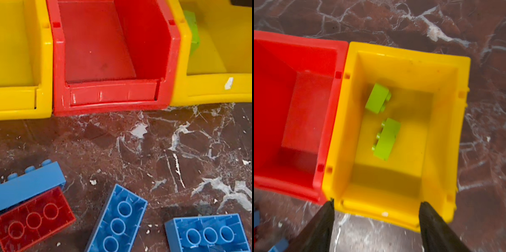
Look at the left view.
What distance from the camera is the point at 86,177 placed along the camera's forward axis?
294 mm

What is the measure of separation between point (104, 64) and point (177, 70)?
8.7cm

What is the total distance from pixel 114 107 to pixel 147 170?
6.9cm

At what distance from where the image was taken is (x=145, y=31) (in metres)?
0.342

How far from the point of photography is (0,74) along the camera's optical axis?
309mm

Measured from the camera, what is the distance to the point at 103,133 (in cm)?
32.2

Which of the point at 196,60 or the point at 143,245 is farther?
the point at 196,60

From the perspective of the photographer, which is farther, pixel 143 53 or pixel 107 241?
pixel 143 53

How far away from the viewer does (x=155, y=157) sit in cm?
33.0

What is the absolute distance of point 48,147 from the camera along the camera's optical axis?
0.963ft

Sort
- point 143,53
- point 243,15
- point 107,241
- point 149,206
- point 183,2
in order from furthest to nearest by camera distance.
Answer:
point 183,2, point 243,15, point 143,53, point 149,206, point 107,241

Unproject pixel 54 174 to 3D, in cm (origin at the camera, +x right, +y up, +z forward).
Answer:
(-6.2, -3.9, 25.2)

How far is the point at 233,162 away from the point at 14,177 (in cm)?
23.5

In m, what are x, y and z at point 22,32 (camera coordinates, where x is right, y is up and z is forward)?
(-0.122, 0.104, 0.342)

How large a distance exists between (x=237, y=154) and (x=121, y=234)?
0.546 feet

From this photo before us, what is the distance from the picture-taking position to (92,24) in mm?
381

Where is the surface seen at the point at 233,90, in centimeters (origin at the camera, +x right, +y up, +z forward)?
(10.7, 3.5, 35.5)

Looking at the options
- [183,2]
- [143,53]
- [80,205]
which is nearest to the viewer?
[80,205]

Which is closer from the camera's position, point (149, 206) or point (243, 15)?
point (149, 206)

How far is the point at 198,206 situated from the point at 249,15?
20.8 cm

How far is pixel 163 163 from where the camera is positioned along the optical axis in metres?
0.329

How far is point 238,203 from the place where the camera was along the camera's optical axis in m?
0.337

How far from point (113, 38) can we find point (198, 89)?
0.119 meters
